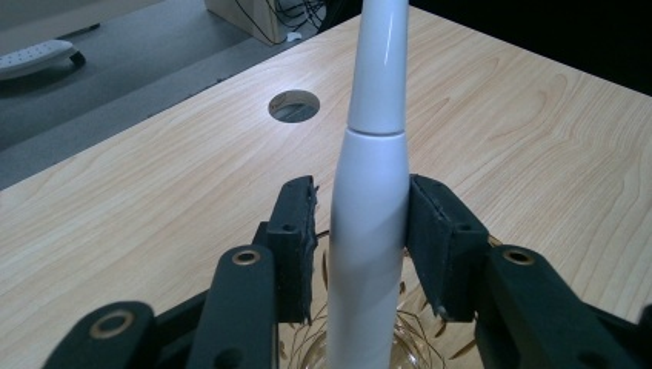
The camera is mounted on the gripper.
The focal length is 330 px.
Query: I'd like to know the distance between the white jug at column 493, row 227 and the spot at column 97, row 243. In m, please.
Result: I can't spot any white jug.
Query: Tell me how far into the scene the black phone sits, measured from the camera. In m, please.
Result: No black phone in view, so I can't say.
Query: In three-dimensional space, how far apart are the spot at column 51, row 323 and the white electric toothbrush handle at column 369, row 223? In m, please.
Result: Measured point to point, the spot at column 51, row 323 and the white electric toothbrush handle at column 369, row 223 are 0.221 m apart.
